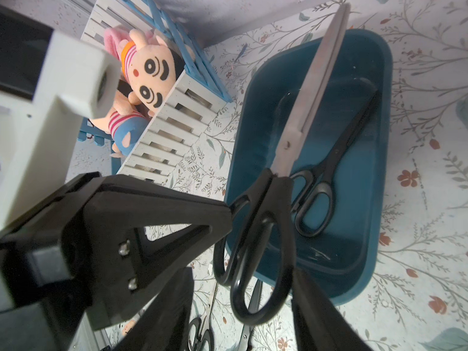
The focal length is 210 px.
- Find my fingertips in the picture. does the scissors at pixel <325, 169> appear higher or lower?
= higher
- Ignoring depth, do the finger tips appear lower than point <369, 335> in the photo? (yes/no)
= no
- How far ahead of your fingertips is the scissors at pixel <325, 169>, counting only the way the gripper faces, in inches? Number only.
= 6.3
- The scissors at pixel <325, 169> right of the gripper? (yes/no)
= yes
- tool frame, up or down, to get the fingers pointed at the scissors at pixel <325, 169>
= down
